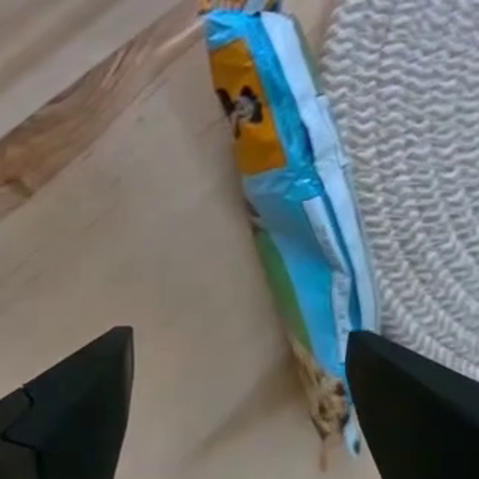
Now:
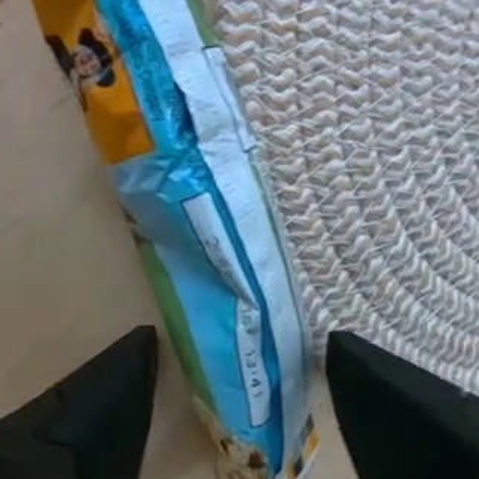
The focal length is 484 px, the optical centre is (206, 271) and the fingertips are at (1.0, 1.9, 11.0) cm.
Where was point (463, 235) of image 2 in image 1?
out of view
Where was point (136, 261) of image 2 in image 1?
[251, 244]
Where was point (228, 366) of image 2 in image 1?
[324, 318]
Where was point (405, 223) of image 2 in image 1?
[455, 226]
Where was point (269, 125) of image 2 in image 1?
[355, 148]
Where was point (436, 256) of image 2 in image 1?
out of view
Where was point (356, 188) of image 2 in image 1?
[418, 197]
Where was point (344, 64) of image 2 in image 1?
[412, 104]
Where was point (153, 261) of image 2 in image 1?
[267, 244]
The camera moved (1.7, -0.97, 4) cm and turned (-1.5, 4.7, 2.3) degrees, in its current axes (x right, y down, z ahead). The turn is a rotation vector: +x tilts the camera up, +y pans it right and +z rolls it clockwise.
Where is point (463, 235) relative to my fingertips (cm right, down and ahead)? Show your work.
Same point in image 1: out of view, so can't triangulate
Depth ≈ 12.8 cm
Right of the camera = (x - centre x) × depth / focal length = (463 - 206) × 12.8 / 484 = 6.8 cm
Down from the camera = (y - centre y) × depth / focal length = (235 - 271) × 12.8 / 484 = -1.0 cm
From the fingertips = (right, down, depth) - fingertips = (6.8, -1.0, 12.8) - (1.0, 1.9, 11.0) = (5.8, -2.9, 1.8) cm
Would the fingertips close on that exact spot? no
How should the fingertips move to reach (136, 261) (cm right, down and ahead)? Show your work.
Same point in image 1: (251, 244)
Lens distortion: small
With the camera's turn undone = (251, 244) rotated by (1.5, -4.7, -2.3) degrees = (210, 230)
Disparity in x = 210 - 136 = 74 px
Pixels from centre = 210 - 206 = 4 px
Depth = (focal length × move right - pixels from centre × move ahead) / disparity = (484 × 1.7 - 4 × 4) / 74 = (822.8 - 16) / 74 = 806.8 / 74 = 10.9 cm
Right of the camera = (x - centre x) × depth / focal length = (136 - 206) × 10.9 / 484 = -1.6 cm
Down from the camera = (y - centre y) × depth / focal length = (261 - 271) × 10.9 / 484 = -0.2 cm
From the fingertips = (right, down, depth) - fingertips = (-1.6, -0.2, 10.9) - (1.0, 1.9, 11.0) = (-2.6, -2.1, -0.1) cm
Would the fingertips close on that exact spot? no
